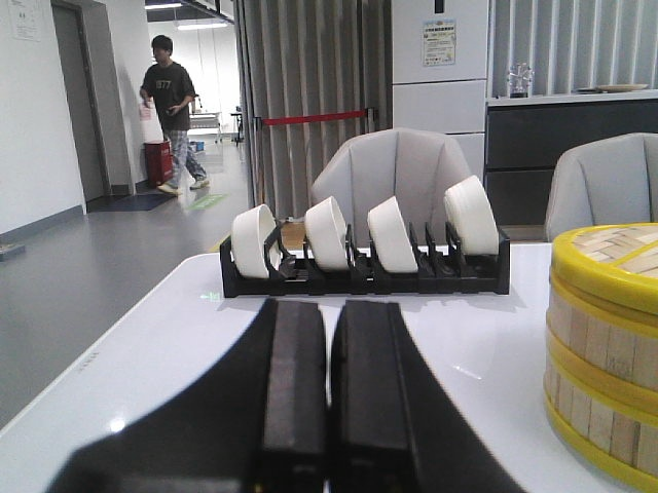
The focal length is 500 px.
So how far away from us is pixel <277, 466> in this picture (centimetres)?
7.2

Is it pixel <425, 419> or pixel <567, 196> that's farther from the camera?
pixel <567, 196>

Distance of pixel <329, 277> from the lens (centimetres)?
73.1

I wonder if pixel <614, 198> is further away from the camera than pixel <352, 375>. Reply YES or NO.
YES

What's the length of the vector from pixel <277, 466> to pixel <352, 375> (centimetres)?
2.1

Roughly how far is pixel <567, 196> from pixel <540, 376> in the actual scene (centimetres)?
62.0

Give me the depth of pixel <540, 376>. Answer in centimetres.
50.0

